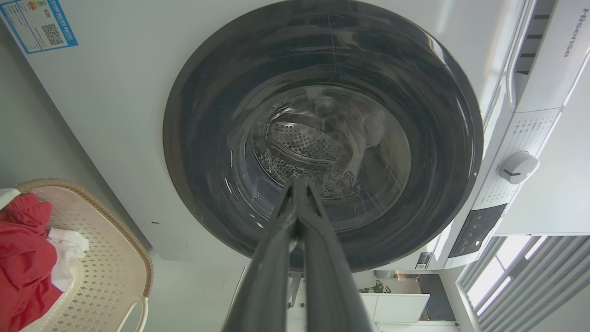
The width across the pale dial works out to 2.3 inches.
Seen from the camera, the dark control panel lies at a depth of 19.1 inches.
